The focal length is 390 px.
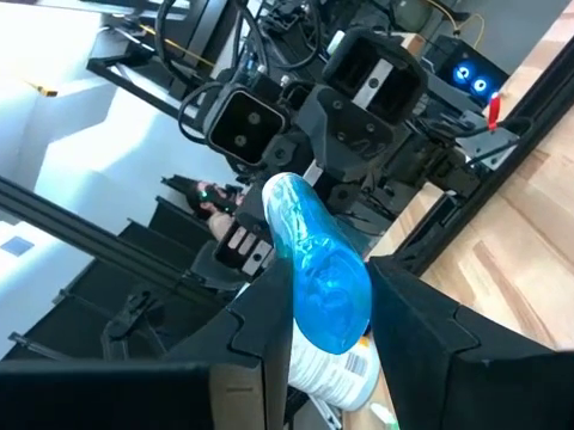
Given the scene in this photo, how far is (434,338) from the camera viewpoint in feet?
0.220

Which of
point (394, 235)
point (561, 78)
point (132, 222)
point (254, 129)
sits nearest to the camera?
point (254, 129)

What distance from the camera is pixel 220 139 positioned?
27.2 centimetres

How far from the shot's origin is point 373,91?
24.4 cm

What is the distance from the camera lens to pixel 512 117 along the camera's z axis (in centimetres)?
51.1

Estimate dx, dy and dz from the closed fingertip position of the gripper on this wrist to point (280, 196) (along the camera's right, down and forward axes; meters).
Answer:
(-0.016, -0.025, 0.041)

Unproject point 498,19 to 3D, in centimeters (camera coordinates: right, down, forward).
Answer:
(145.8, -134.9, 261.7)

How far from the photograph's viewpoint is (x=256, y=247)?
0.278 metres

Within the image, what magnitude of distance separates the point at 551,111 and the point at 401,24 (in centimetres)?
389.5

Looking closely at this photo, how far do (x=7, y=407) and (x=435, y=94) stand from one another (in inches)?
65.09

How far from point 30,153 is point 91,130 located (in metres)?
0.595

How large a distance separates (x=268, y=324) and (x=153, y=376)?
0.035 metres

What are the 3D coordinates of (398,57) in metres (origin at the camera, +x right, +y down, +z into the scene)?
(0.068, -0.096, 0.235)

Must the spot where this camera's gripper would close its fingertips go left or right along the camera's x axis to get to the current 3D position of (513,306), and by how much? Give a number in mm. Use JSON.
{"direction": "right", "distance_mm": 215}

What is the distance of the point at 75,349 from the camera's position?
94.49 inches

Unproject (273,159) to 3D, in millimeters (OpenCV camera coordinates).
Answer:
(-9, -38, 270)

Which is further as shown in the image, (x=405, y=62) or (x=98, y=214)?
(x=98, y=214)

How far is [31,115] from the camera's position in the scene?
3699 mm

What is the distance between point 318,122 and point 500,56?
8.520 feet

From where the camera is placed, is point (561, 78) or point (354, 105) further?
point (561, 78)

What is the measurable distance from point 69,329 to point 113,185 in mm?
1661

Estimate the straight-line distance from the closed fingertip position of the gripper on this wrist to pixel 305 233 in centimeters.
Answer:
1.6

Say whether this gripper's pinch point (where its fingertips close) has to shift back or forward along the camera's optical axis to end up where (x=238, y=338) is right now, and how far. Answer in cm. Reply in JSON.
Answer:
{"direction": "back", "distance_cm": 4.4}

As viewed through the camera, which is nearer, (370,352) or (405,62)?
(405,62)

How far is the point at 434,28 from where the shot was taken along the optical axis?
364.1cm

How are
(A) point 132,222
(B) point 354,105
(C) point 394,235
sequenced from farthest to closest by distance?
(A) point 132,222 → (C) point 394,235 → (B) point 354,105

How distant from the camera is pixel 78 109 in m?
3.905
